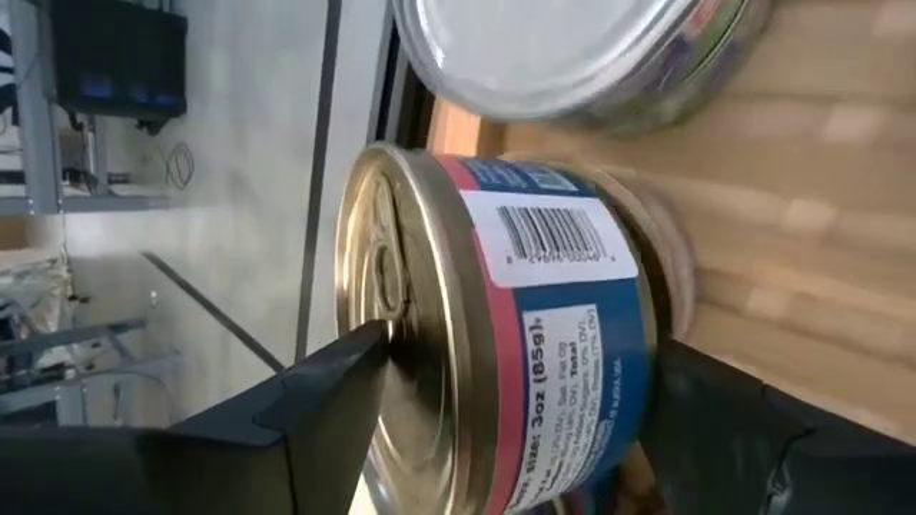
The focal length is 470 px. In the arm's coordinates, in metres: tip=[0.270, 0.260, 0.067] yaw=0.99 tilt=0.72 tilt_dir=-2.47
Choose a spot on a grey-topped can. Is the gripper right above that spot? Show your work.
Grey-topped can: pixel (558, 57)
Going straight down, the gripper lands at: (504, 342)
Error right in the image ≈ 0.008 m
Error up in the image ≈ 0.064 m
Image right, in the arm's axes = (cos(yaw), sin(yaw)) = (cos(0.99), sin(0.99)) = (0.549, 0.836)
Image up, in the arm's axes = (-sin(yaw), cos(yaw)) = (-0.836, 0.549)
Move = error right × image right + error up × image up = 0.008 × (0.549, 0.836) + 0.064 × (-0.836, 0.549) = (-0.049, 0.042) m
New position = tip + move = (0.270, 0.260) + (-0.049, 0.042) = (0.221, 0.302) m
Distance to move = √((-0.049)² + 0.042²) = 0.065 m
Lined up (within 0.02 m)? 0.065 ≥ 0.02, so no
